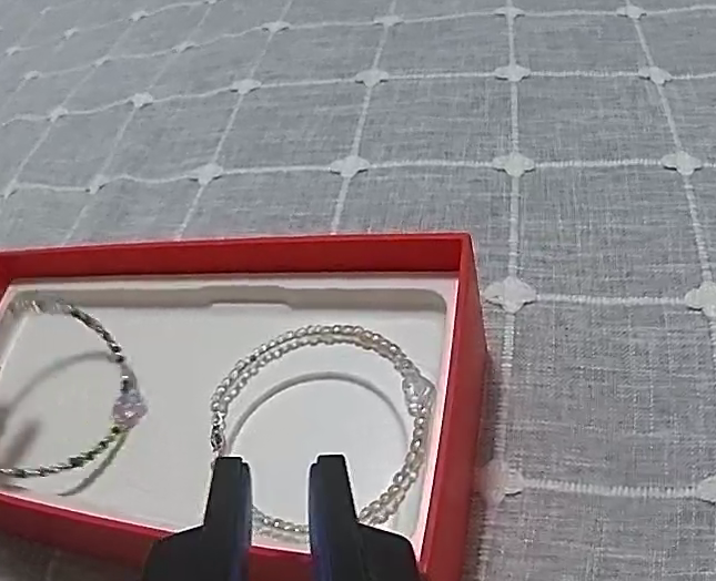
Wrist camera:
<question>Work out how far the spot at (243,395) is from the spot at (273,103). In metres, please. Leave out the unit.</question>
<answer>0.20</answer>
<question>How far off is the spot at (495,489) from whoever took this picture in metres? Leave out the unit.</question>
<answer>0.19</answer>
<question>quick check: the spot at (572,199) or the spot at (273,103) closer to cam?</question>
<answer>spot at (572,199)</answer>
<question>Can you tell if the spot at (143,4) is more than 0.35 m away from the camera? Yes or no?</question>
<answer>yes</answer>
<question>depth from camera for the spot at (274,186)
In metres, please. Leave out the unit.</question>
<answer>0.31</answer>
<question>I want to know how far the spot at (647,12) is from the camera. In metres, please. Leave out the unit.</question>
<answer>0.34</answer>
